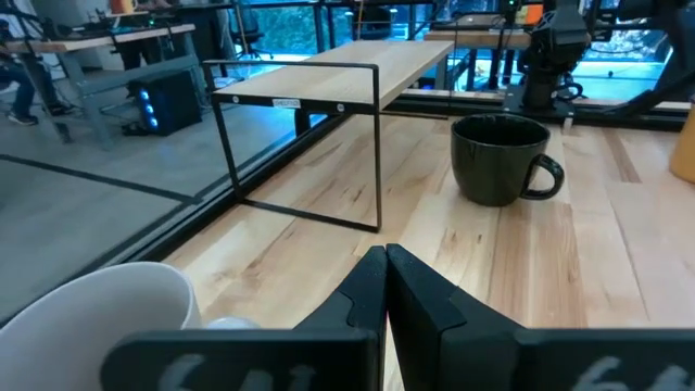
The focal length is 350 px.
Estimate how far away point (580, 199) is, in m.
0.434
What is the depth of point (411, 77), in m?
0.418
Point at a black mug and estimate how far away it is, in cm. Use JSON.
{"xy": [500, 159], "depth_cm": 38.2}
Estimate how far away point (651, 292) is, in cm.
30.4
